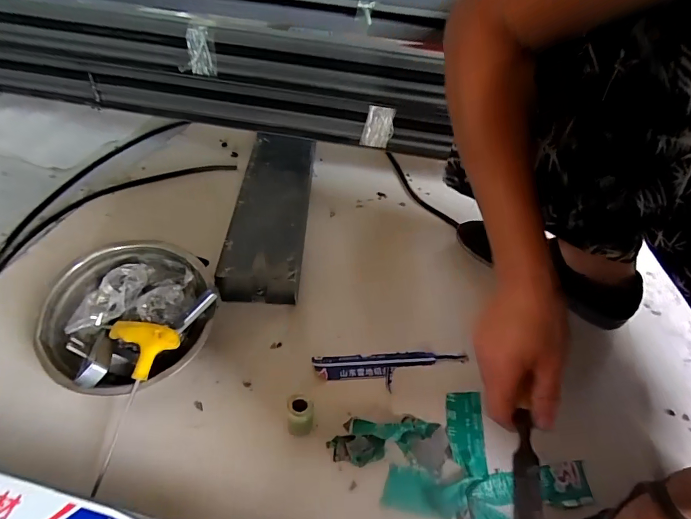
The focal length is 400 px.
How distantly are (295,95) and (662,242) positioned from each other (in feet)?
1.813

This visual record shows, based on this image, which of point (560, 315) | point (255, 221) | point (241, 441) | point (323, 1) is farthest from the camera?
point (323, 1)

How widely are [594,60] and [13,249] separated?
2.352ft

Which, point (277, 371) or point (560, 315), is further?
point (277, 371)

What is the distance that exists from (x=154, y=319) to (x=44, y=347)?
0.107 m

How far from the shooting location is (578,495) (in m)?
0.411

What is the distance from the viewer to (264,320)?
0.521 m

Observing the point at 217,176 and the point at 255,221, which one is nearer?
the point at 255,221

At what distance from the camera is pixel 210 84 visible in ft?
2.247

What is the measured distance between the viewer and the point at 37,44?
68.8 centimetres

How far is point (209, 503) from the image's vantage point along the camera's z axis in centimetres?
37.5

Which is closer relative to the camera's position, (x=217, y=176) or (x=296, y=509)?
(x=296, y=509)

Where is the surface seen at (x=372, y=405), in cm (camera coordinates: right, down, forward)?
(3.1, 16.8, 45.8)

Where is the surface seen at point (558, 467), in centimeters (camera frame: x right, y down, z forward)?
(23.0, 22.4, 43.1)

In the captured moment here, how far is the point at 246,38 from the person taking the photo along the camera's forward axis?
2.062 feet

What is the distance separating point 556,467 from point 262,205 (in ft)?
1.599

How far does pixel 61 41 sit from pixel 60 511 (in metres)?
0.727

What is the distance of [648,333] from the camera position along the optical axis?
0.570 meters

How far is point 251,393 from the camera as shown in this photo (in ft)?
1.500

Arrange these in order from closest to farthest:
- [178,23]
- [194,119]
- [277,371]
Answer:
[277,371] < [178,23] < [194,119]

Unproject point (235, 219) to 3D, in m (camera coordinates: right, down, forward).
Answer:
(-0.153, -0.056, 0.556)

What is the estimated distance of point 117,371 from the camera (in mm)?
437

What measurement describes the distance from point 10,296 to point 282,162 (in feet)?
1.371
